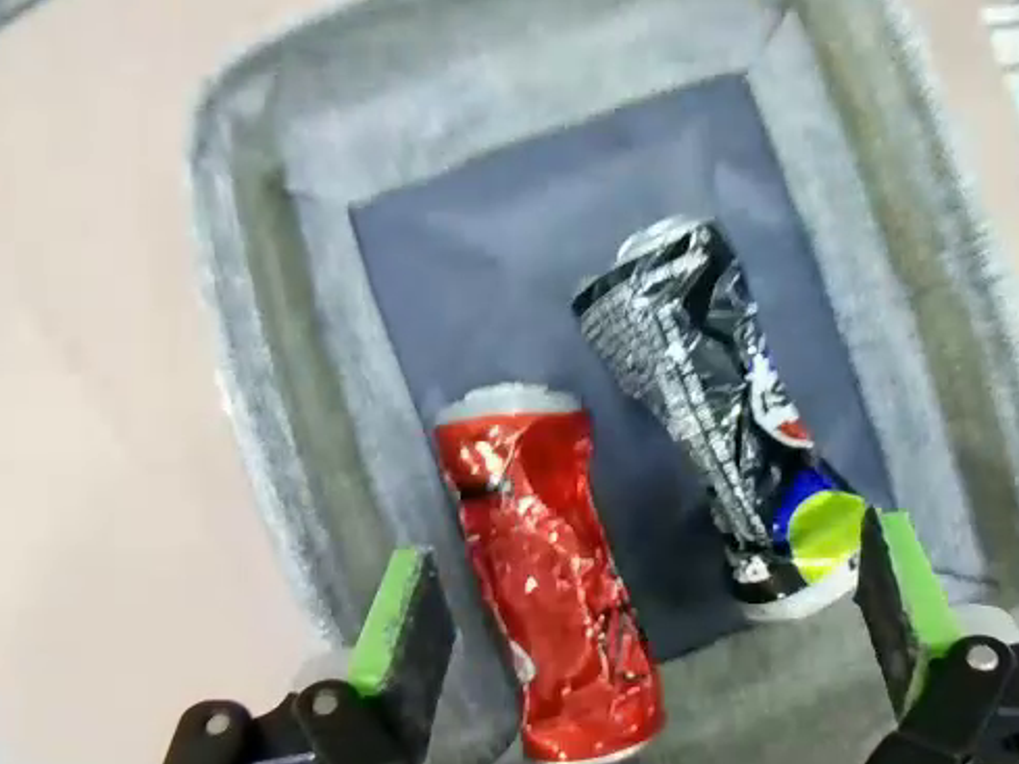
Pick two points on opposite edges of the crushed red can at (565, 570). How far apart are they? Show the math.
Physical size ≈ 4.3 cm
Edges: (484, 592), (611, 558)
Size in the image = √((611 - 484)² + (592 - 558)²) = 131 px
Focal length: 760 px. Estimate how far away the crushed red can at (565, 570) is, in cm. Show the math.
Depth = focal length · physical size / size in the image = 760 · 4.3 / 131 = 24.9 cm
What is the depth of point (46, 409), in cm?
28.1
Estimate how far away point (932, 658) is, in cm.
9.7
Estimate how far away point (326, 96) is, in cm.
24.9
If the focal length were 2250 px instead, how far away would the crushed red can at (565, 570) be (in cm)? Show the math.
Depth = focal length · physical size / size in the image = 2250 · 4.3 / 131 = 73.9 cm
